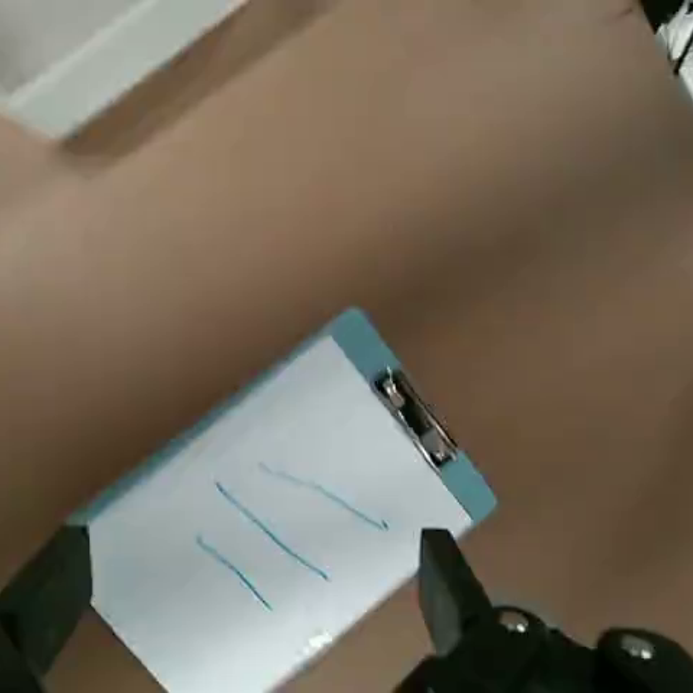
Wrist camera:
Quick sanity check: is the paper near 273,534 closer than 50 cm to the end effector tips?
yes

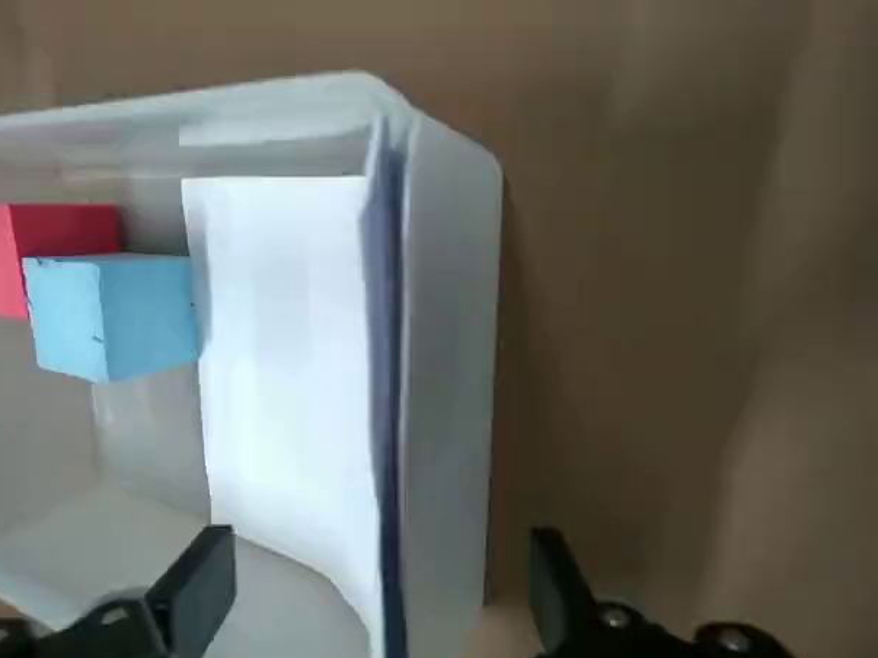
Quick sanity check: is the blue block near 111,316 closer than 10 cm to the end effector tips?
no

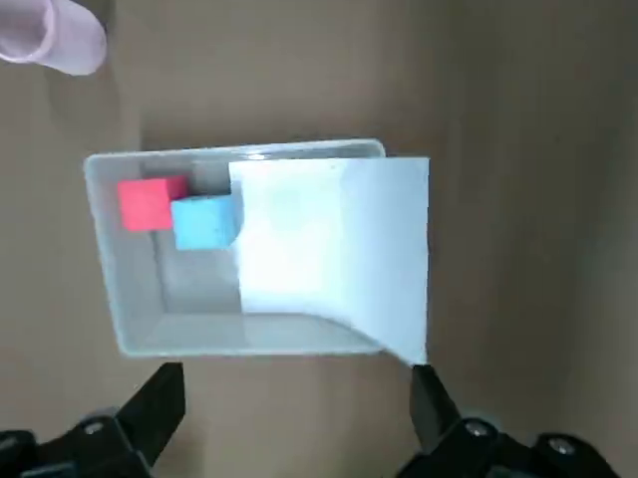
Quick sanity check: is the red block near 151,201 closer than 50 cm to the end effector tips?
yes

